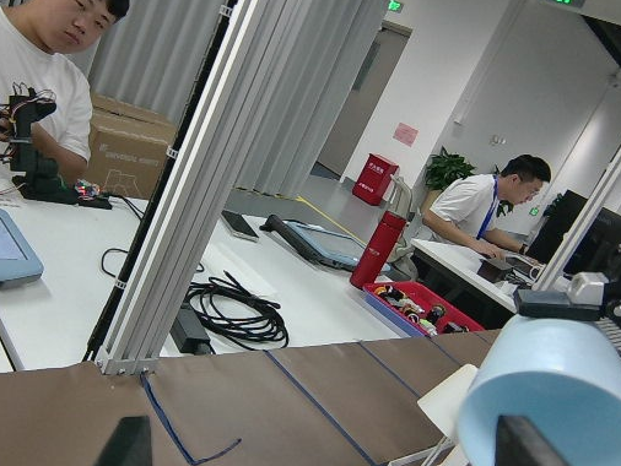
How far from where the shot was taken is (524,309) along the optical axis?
1.013 ft

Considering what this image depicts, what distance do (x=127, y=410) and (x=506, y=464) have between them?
537 mm

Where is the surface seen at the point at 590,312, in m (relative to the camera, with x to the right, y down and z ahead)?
(0.142, 0.040, 0.297)

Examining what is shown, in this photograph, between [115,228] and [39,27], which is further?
[39,27]

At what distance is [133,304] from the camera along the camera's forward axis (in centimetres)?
60.3

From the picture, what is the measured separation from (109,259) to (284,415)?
1.672 ft

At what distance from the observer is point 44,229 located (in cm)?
104.6

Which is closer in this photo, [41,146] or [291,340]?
[291,340]

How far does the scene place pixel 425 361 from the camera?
110.0 cm

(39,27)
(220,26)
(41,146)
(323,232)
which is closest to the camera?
(220,26)

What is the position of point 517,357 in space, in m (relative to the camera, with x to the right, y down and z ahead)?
(0.093, 0.056, 0.261)

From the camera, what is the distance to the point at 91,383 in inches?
24.10

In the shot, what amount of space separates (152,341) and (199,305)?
0.40m

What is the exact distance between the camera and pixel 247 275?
127.2 centimetres

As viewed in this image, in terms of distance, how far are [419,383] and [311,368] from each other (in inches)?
9.10

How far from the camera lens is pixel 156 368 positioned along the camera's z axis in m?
0.69

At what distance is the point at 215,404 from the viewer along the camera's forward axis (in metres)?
0.69

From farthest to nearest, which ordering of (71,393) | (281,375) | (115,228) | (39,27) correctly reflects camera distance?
(39,27), (115,228), (281,375), (71,393)

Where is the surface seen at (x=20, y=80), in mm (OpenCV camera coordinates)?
(-746, -393, 1425)

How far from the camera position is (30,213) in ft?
3.52

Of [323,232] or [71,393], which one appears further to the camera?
[323,232]

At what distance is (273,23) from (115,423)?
1.408 feet

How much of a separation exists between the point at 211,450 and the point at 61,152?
1.07 m
